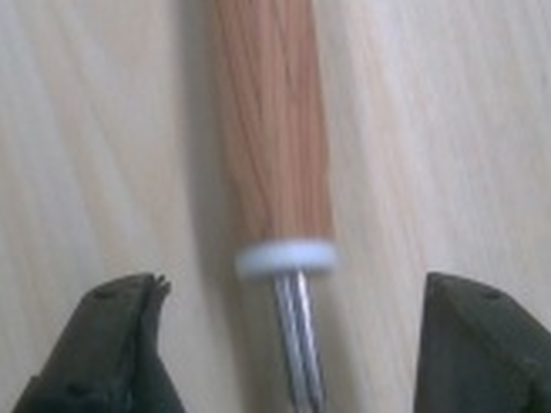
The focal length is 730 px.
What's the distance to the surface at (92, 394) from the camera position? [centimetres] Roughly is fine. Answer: 7 centimetres
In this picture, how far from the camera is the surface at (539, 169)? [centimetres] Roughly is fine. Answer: 14 centimetres
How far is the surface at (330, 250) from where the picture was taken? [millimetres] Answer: 130 millimetres
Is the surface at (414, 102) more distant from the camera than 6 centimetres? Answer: yes
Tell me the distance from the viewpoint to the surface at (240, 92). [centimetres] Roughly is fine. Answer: 13 centimetres
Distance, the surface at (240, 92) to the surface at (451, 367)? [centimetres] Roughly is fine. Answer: 6 centimetres
